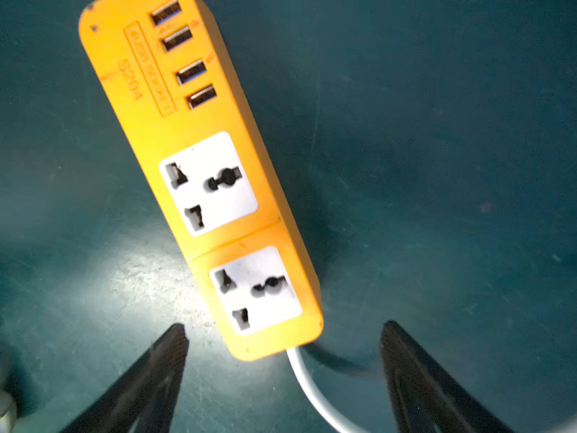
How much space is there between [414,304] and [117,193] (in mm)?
183

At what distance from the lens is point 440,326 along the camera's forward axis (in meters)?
0.15

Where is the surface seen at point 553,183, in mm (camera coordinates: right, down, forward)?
(133, -16, 127)

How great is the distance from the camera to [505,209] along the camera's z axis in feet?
0.43

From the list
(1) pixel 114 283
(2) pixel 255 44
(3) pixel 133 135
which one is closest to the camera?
(3) pixel 133 135

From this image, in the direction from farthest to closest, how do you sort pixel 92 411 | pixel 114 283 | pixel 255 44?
pixel 114 283
pixel 255 44
pixel 92 411

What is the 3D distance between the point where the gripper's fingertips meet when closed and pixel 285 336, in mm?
23

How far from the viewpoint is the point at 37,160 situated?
13.6 cm

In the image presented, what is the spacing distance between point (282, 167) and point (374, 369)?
0.417 feet

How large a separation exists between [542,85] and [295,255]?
0.14 meters

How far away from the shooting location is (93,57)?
8.8 centimetres

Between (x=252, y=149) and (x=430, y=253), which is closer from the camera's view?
(x=252, y=149)

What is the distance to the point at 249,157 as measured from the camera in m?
0.10

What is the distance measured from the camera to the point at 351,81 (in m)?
0.12

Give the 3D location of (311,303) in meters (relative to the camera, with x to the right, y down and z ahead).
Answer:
(0.010, 0.037, 0.114)

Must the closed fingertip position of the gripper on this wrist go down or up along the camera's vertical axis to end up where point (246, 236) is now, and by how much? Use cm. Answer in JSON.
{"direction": "up", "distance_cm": 3.8}

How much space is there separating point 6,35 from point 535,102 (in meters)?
0.28

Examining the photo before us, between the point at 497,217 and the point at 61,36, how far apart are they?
0.816 ft

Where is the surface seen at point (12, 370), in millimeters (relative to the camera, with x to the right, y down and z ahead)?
(-197, 102, 169)

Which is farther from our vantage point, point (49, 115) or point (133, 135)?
point (49, 115)

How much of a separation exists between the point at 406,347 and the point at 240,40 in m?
0.14

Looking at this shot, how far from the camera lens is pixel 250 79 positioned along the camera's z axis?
4.83 inches

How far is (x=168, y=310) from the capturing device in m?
0.15

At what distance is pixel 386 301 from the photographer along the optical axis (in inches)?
5.70

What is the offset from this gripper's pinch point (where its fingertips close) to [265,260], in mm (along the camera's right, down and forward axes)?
(-7, -28, 13)

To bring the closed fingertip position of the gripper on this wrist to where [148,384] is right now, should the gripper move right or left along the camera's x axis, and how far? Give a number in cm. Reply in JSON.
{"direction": "left", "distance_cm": 3.9}
